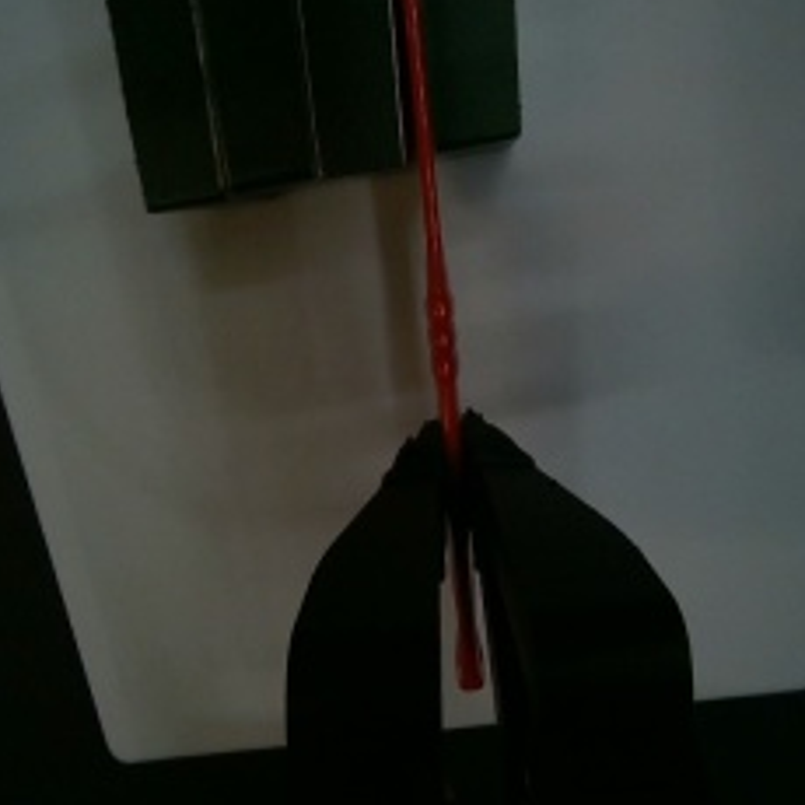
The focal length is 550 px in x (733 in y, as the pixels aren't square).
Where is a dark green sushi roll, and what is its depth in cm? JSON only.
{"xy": [320, 89], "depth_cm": 11.4}
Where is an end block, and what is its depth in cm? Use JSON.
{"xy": [474, 71], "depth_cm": 11.4}
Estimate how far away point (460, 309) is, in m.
0.172
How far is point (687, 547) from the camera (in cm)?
18.6
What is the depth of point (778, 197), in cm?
15.8
